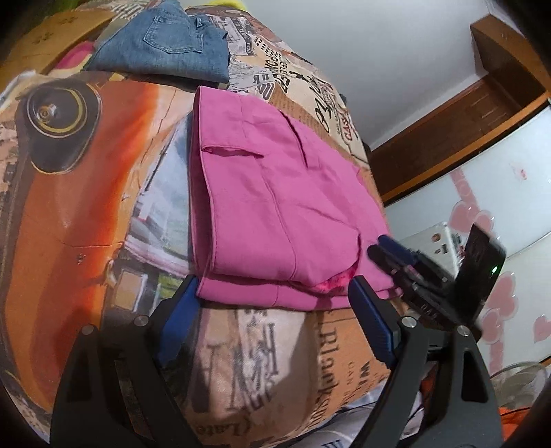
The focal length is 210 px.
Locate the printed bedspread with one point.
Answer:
(86, 207)

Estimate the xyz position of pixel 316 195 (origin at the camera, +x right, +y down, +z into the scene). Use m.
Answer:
(0.032, -0.021, 0.165)

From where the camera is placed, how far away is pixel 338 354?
4.62 inches

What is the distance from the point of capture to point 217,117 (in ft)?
0.501

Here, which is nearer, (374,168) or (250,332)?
(250,332)

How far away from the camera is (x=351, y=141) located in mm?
526

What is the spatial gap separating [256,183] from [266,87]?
262 mm

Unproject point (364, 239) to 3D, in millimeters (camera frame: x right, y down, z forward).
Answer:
(90, 18, 202)

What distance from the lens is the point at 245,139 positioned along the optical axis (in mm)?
154

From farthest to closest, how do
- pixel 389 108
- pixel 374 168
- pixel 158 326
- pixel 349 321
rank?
pixel 374 168
pixel 389 108
pixel 349 321
pixel 158 326

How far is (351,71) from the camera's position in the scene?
1.394m

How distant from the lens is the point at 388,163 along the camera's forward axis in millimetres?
2057

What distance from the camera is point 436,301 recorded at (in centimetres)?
14.6

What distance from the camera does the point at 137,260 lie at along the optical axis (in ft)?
0.343

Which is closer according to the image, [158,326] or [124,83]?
[158,326]

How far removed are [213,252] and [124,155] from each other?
141 mm

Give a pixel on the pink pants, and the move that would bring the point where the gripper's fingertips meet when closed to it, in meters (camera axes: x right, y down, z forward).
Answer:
(276, 214), offset (0.000, -0.039, -0.006)

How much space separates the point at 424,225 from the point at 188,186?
147.1 cm

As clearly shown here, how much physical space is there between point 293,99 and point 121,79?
0.317 metres
